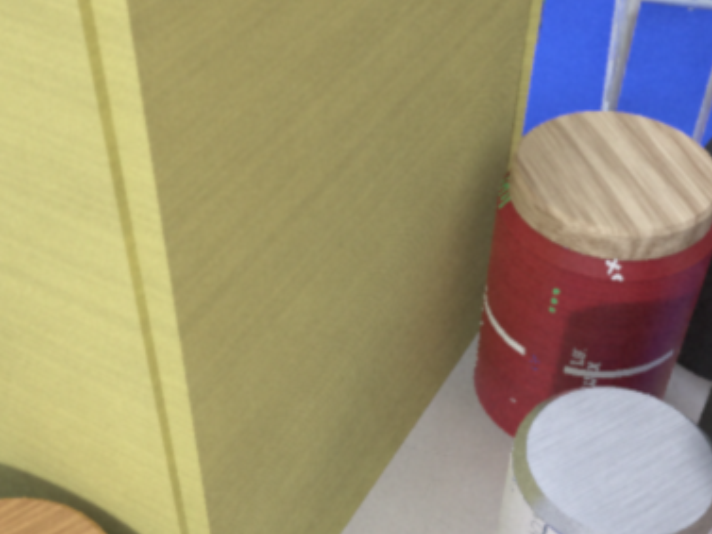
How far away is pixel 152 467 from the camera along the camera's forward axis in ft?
0.97

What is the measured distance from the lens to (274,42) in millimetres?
247

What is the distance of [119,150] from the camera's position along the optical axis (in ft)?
0.73

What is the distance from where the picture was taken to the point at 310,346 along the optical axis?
0.33m

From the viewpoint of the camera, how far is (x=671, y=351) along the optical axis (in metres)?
0.43

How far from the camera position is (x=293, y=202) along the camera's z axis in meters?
0.29

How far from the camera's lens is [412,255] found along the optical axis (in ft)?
1.29
